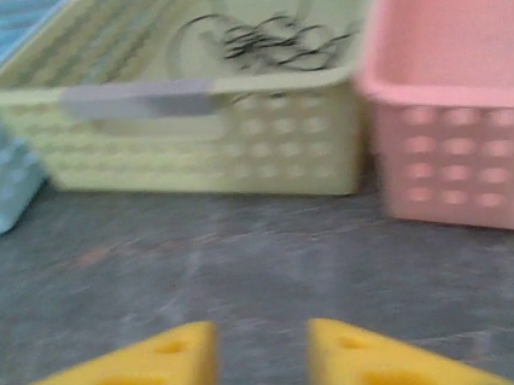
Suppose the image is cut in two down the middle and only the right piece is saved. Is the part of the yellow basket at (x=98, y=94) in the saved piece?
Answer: no
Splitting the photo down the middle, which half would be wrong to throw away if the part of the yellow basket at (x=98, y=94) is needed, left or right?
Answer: left
